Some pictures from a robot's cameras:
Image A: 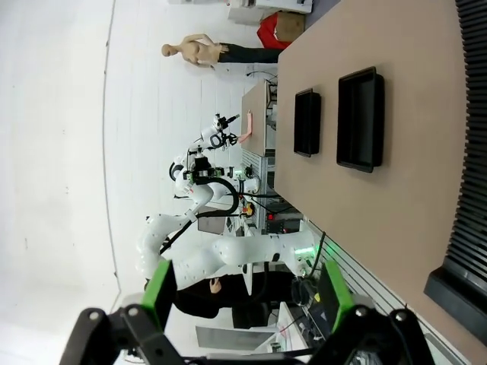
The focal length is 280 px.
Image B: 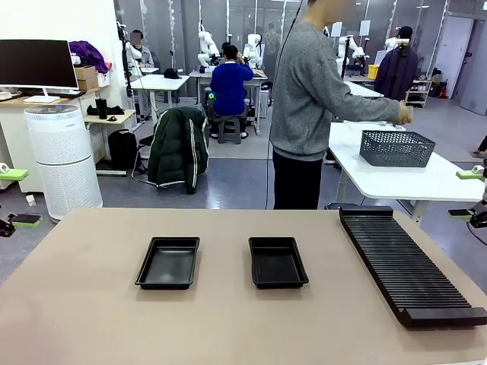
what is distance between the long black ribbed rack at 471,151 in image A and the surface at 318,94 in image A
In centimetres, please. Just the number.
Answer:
51.3
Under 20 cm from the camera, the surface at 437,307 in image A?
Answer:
No.
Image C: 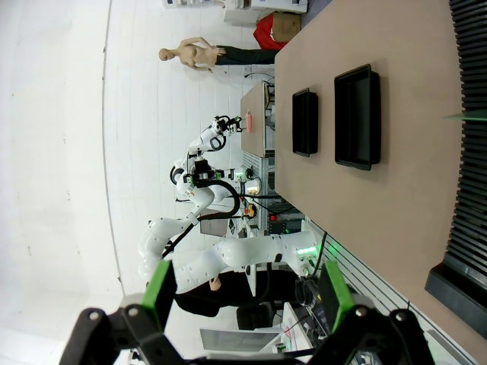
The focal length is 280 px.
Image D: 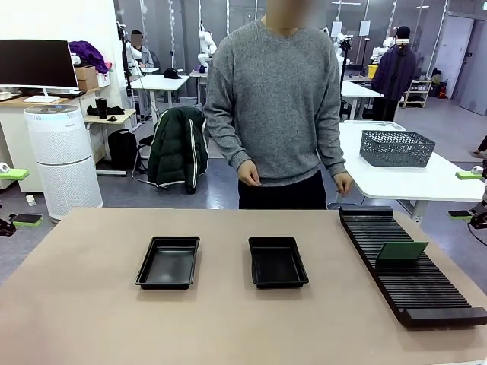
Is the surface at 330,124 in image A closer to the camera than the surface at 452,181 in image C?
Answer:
No.
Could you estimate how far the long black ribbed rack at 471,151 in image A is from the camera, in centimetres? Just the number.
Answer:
23.3
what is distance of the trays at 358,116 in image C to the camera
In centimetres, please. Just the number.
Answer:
51.0
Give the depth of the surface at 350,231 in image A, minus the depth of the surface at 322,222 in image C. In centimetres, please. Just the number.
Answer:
-15.0
